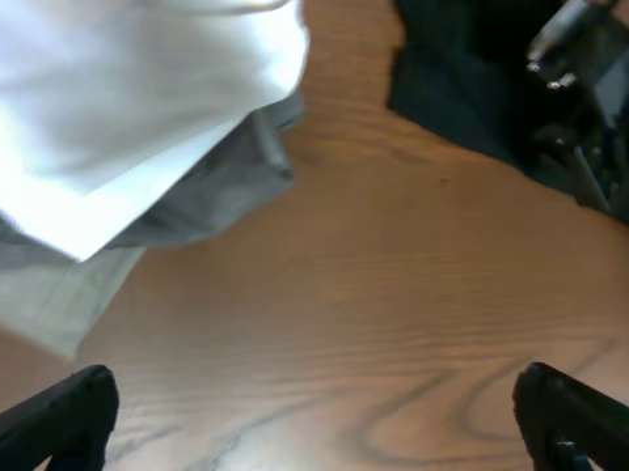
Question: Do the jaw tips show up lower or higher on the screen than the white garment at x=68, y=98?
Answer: lower

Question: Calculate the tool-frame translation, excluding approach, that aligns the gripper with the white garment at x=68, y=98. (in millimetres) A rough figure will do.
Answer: left: 107 millimetres, up: 45 millimetres

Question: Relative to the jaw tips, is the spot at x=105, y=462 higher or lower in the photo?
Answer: lower

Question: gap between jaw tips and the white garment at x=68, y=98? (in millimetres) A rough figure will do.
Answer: 166 millimetres

